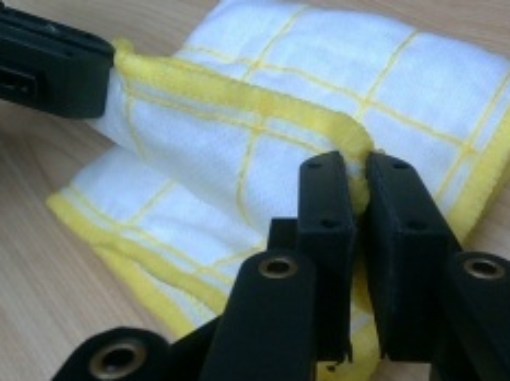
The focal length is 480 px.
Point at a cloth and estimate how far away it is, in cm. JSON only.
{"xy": [294, 79], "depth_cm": 16.4}
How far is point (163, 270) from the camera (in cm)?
13.7
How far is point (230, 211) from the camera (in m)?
0.129
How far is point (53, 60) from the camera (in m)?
0.147
